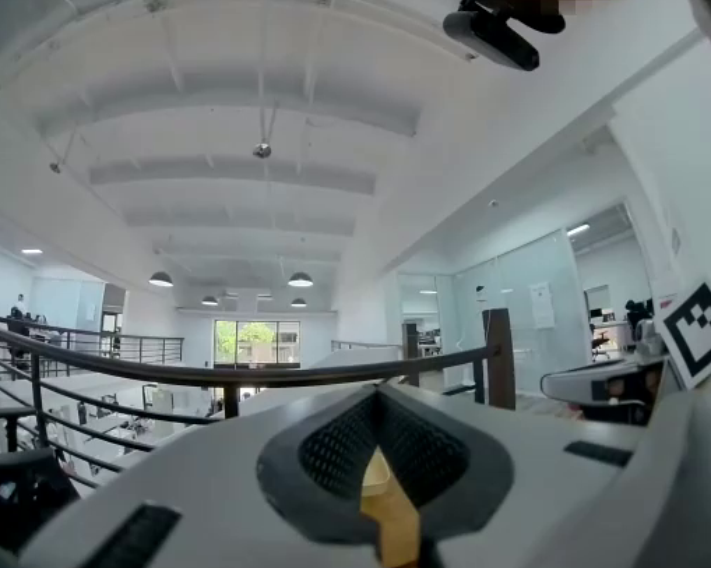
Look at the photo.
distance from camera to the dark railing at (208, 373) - 32.3 in
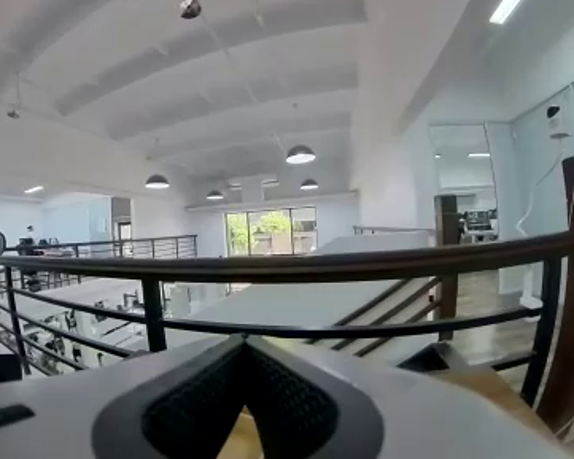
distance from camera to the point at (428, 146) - 124.4 in
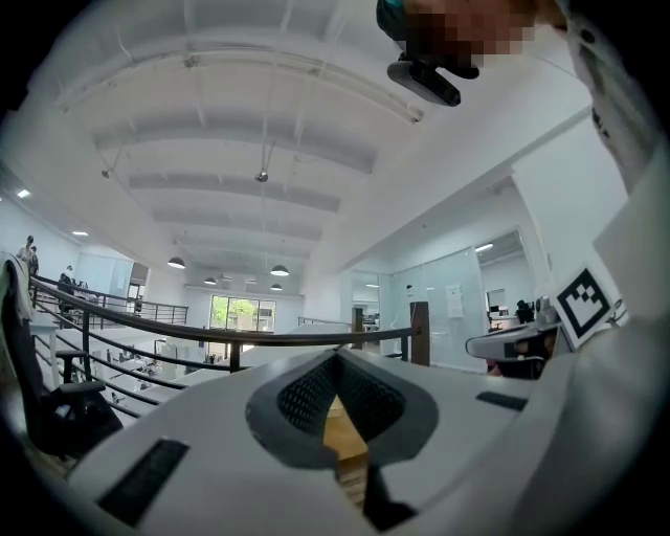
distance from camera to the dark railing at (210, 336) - 31.7 in
